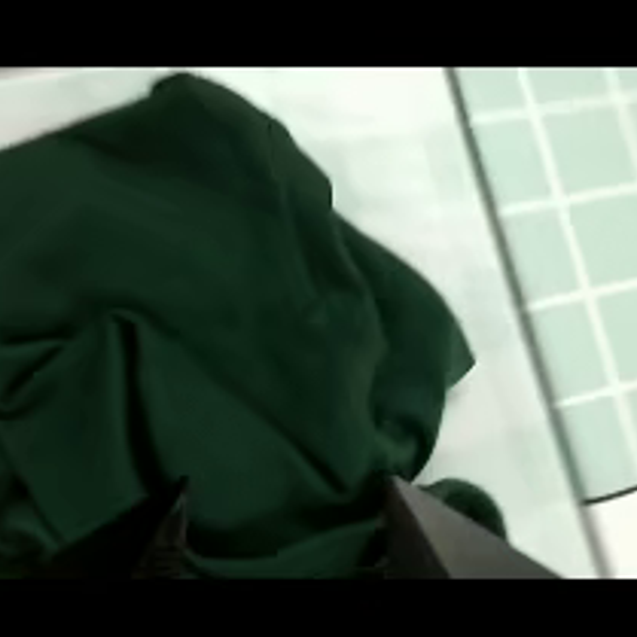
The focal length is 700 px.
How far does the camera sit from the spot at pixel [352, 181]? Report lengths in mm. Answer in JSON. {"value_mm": 349}
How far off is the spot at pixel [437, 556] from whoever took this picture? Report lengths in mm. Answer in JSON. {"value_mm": 152}
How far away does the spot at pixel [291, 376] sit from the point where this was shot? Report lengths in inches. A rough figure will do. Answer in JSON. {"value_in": 12}
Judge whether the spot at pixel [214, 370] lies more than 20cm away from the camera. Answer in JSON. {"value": true}
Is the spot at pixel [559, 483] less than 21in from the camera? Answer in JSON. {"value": true}
